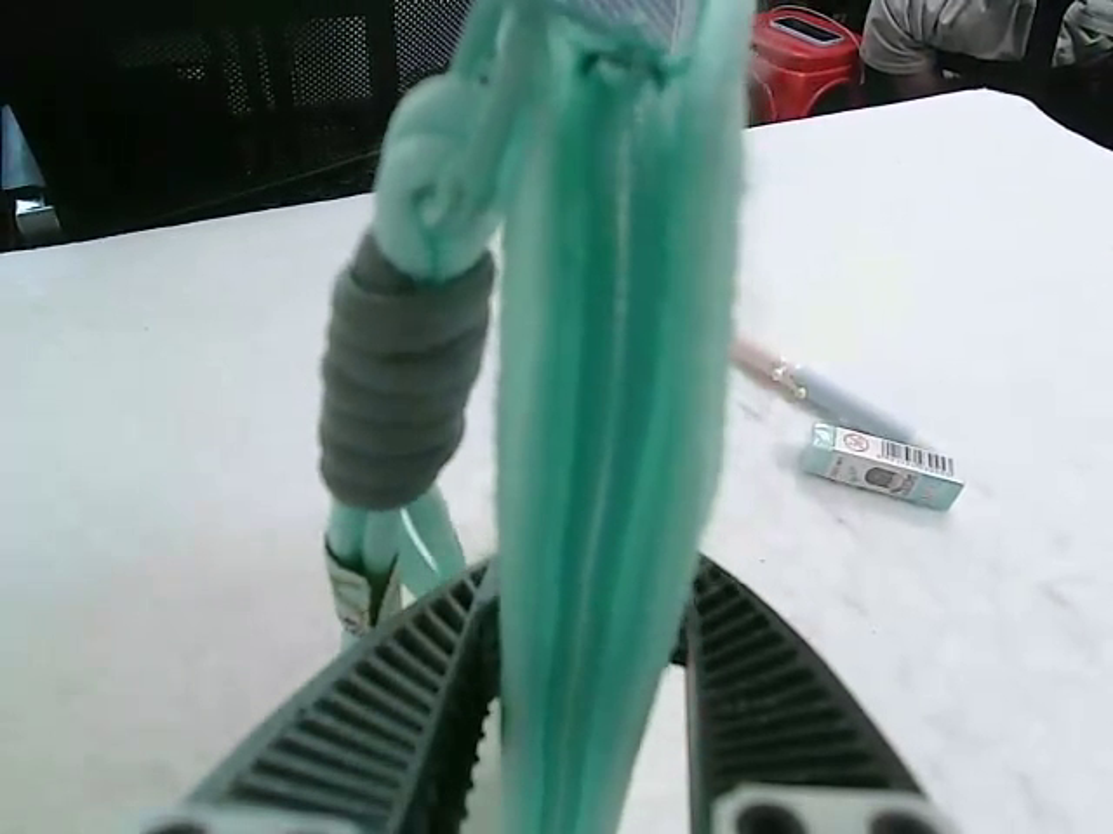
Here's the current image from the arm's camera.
Input: Give your best guess for how wide the small teal box is. Measure in cm. Roughly is fine.
Output: 2 centimeters wide.
Input: depth of the white bench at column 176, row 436
Measure in cm. Roughly is fine.
Output: It's 32 centimeters away.
Input: Distance of the small teal box from the lens, in cm? Roughly is fine.
Output: I'd estimate 32 centimeters.
